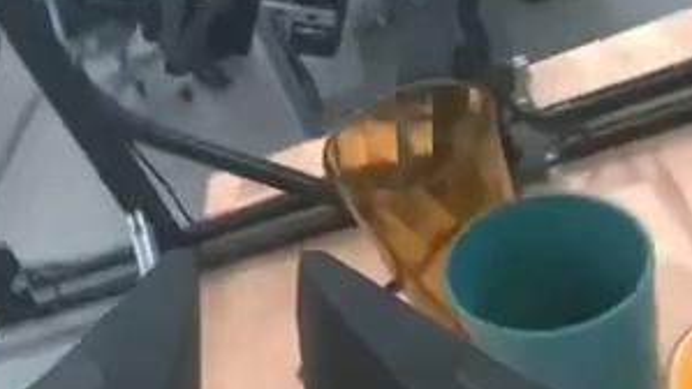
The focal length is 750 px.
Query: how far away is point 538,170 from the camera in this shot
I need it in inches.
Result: It's about 31 inches away.
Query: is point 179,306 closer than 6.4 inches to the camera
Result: yes
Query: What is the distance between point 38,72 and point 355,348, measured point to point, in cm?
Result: Somewhere around 60 centimetres.
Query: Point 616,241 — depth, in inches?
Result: Looks like 14 inches.
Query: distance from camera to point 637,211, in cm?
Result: Roughly 71 centimetres from the viewpoint.
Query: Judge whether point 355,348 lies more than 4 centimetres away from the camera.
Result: yes
